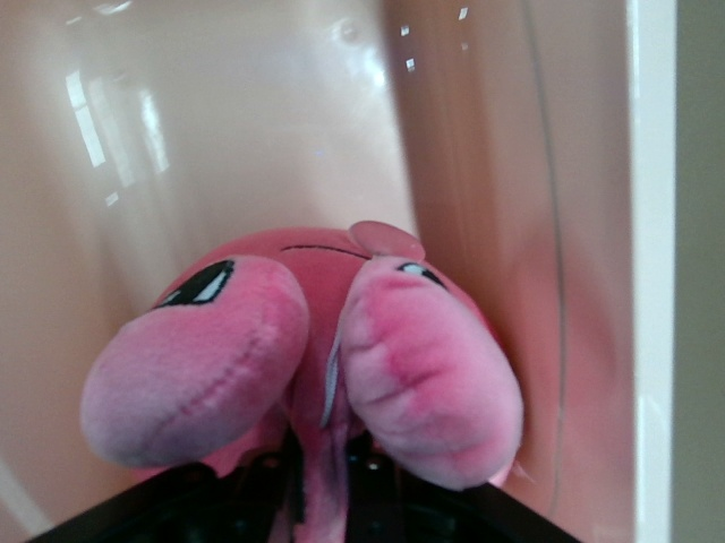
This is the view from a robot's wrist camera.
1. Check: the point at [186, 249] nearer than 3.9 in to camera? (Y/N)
N
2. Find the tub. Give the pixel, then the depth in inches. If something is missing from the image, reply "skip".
[227, 126], 8.7 in
